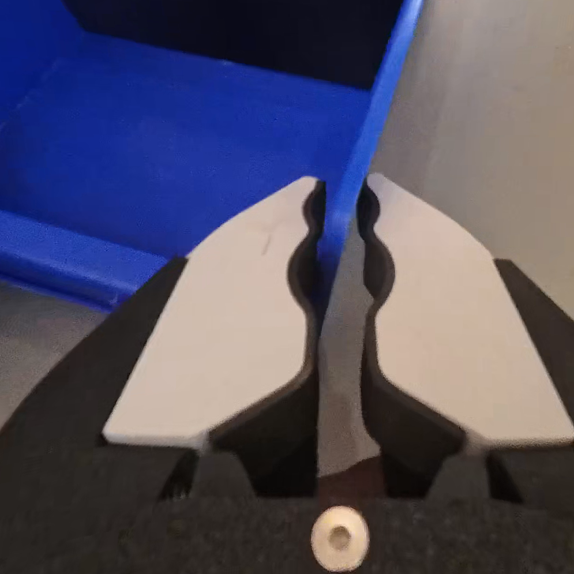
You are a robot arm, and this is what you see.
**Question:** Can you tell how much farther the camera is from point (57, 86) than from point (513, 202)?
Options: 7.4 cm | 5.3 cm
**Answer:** 5.3 cm

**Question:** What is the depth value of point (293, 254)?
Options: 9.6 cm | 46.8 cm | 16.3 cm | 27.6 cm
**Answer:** 9.6 cm

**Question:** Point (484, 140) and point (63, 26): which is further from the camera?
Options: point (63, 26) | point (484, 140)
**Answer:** point (63, 26)

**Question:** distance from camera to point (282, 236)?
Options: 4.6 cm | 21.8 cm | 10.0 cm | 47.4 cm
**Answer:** 10.0 cm

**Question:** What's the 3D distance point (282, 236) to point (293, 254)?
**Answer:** 0.6 cm

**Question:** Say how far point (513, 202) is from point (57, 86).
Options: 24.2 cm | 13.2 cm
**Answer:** 24.2 cm

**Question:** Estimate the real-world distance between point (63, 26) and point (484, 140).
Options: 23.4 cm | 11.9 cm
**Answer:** 23.4 cm

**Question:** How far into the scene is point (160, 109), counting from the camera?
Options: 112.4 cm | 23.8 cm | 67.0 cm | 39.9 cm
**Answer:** 23.8 cm

